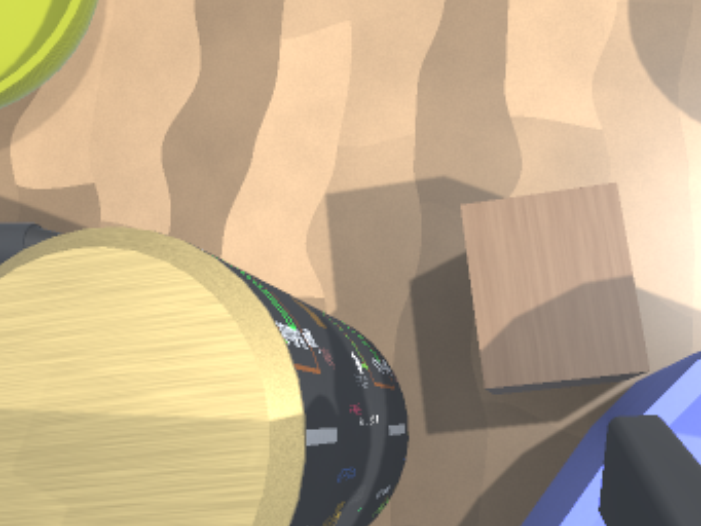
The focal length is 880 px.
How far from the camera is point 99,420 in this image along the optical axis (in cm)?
12.9

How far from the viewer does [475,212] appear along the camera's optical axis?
19.5 cm

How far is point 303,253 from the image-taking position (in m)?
0.255

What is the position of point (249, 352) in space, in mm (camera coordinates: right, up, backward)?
(-15, -13, -127)

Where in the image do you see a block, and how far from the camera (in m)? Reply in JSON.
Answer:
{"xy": [554, 290], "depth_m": 0.189}

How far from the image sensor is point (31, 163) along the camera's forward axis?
27.8 cm

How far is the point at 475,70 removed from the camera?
25.5 cm

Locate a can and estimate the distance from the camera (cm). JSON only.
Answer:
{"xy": [136, 448], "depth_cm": 12.7}

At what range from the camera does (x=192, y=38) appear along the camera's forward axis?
275 millimetres

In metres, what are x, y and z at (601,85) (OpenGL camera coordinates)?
(0.071, 0.050, -0.247)

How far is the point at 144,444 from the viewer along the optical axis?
0.127m

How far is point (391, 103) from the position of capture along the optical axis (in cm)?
25.8
